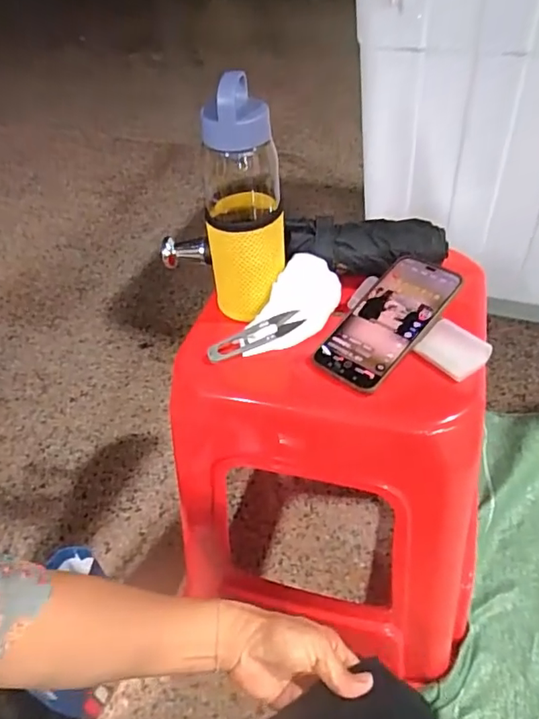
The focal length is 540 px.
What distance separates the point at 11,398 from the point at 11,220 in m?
0.834

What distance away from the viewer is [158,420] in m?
1.126

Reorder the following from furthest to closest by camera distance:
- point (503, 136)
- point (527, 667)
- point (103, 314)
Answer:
point (103, 314) > point (503, 136) > point (527, 667)

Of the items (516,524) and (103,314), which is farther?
(103,314)

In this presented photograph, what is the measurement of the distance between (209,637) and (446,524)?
0.271m

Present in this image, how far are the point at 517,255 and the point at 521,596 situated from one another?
567mm

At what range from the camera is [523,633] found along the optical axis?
2.520 feet

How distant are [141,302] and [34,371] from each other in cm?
31.4

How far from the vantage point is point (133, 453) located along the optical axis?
106.0 cm

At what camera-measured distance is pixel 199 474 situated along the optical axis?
1.995 ft

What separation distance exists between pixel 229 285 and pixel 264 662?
1.141 feet

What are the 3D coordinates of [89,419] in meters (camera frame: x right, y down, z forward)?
(-0.377, 0.126, 1.121)

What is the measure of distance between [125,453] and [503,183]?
0.846m

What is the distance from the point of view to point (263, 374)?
521 millimetres

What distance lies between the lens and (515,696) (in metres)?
0.714

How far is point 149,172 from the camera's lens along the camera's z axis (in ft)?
6.021

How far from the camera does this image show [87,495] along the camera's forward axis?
1.005 meters

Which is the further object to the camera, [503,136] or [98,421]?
[98,421]

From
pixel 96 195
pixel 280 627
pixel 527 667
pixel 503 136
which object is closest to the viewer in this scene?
pixel 280 627

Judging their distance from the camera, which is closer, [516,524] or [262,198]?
[262,198]

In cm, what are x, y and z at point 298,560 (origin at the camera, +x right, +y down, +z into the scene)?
(4.8, 33.3, 88.7)

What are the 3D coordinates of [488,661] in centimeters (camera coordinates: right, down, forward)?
(30.7, 42.4, 74.5)

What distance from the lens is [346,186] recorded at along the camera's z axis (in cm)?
172.8
